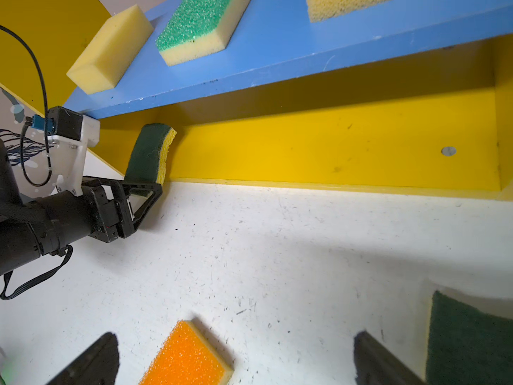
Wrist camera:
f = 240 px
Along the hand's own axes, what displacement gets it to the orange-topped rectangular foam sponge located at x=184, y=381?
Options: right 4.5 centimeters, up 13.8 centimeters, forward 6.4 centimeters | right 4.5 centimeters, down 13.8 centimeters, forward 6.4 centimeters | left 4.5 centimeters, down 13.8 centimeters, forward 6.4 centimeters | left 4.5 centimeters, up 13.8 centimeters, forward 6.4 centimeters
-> left 4.5 centimeters, down 13.8 centimeters, forward 6.4 centimeters
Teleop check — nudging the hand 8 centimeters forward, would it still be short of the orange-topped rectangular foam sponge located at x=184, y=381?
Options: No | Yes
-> No
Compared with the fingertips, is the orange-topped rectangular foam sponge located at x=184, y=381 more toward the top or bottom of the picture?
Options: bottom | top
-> bottom
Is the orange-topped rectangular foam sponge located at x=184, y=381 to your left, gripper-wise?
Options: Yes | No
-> Yes
